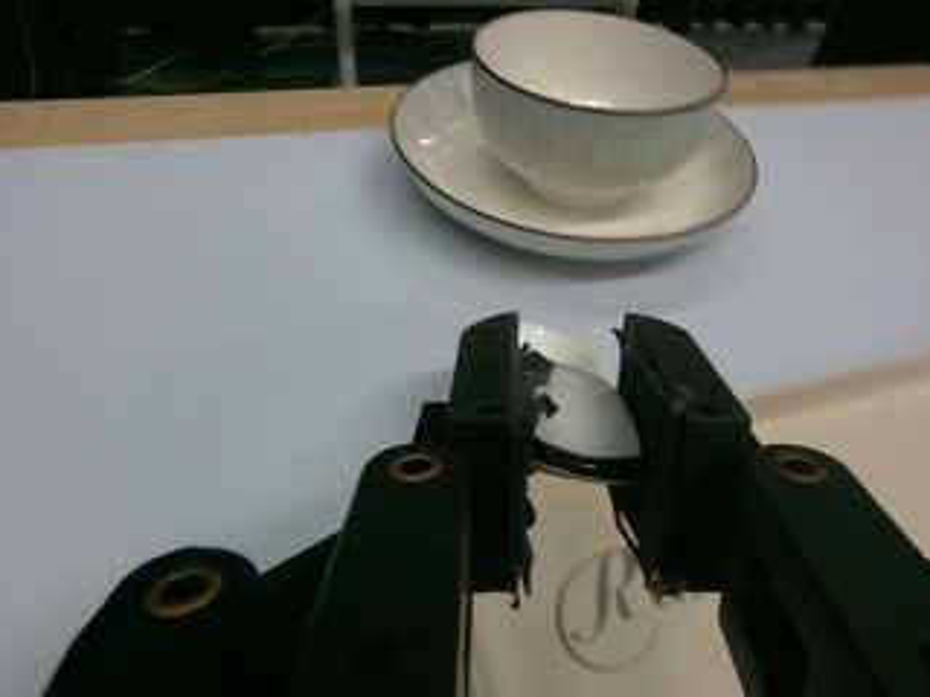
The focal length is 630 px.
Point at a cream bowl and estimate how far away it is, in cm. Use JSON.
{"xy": [600, 88], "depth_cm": 32.7}
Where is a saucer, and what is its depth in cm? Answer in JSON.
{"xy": [559, 239], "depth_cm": 25.5}
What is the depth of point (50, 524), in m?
0.185
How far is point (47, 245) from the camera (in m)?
0.269
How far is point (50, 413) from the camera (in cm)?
21.1
